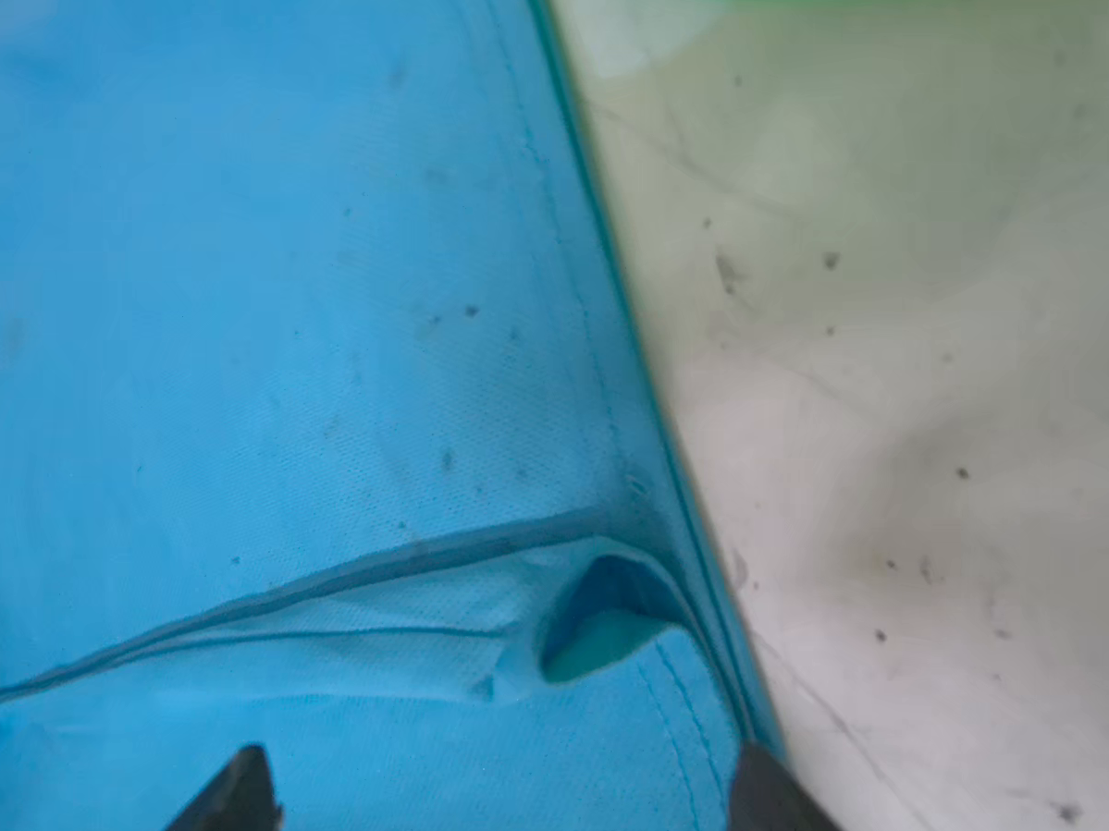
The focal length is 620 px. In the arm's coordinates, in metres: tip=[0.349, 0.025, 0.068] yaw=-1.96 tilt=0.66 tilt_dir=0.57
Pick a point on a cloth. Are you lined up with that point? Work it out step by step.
Cloth: at (242, 470)
Where the gripper would land if it went straight down: (596, 666)
Error right in the picture ~ -0.120 m
Error up in the picture ~ 0.026 m
Picture right, in the arm's axes = (cos(yaw), sin(yaw)) = (cos(-1.96), sin(-1.96)) = (-0.379, -0.925)
Picture up, in the arm's axes = (-sin(yaw), cos(yaw)) = (0.925, -0.379)
Move = error right * picture right + error up * picture up = -0.120 * (-0.379, -0.925) + 0.026 * (0.925, -0.379) = (0.070, 0.101) m
Goal = tip + move = (0.349, 0.025) + (0.070, 0.101) = (0.419, 0.126) m
Length of the move = sqrt(0.070**2 + 0.101**2) = 0.123 m
Lined up (within 0.02 m)? 0.123 >= 0.02, so no
